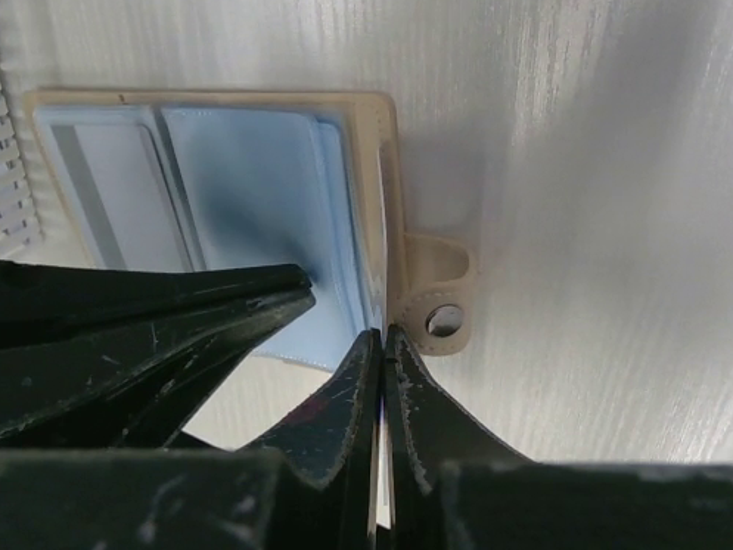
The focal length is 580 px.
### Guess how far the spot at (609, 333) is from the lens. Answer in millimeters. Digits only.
153

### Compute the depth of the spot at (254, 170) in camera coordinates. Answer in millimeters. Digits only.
180

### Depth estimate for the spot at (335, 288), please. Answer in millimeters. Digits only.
187

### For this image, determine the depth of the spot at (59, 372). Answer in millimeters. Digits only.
133

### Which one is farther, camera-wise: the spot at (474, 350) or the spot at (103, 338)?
spot at (474, 350)

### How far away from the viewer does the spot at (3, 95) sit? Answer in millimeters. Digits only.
238

